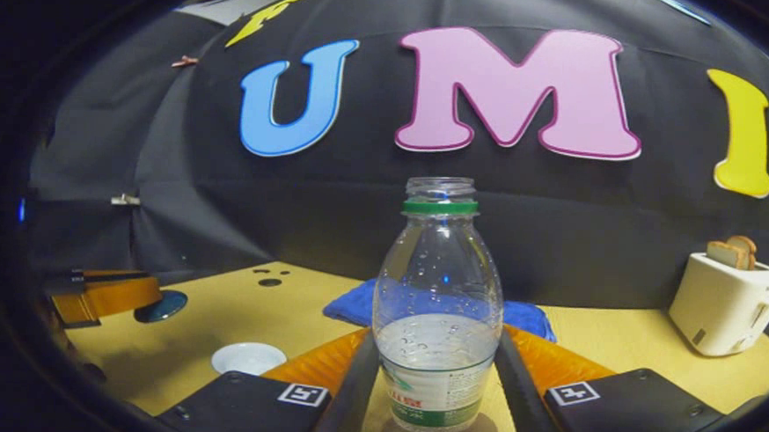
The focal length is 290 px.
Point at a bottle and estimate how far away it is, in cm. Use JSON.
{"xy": [437, 294], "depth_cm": 11.3}
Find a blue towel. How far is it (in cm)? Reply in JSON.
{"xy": [351, 309], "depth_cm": 49.8}
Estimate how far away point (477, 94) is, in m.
0.458
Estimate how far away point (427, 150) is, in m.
0.526
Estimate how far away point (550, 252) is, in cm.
52.7
